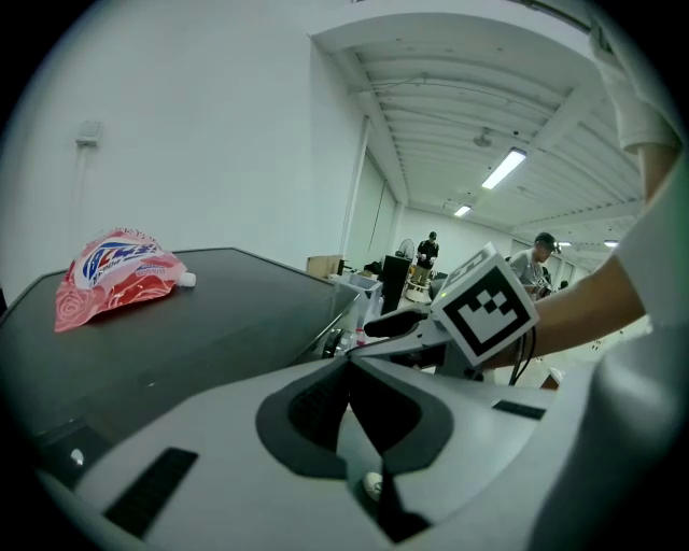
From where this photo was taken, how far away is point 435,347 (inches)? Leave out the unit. 4.8
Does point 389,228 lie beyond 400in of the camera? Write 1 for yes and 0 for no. 0
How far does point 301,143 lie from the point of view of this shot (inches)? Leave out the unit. 35.5
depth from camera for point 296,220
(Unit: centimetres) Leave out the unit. 112.0
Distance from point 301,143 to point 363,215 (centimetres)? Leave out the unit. 190.2
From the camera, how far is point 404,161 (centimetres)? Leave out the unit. 270.5
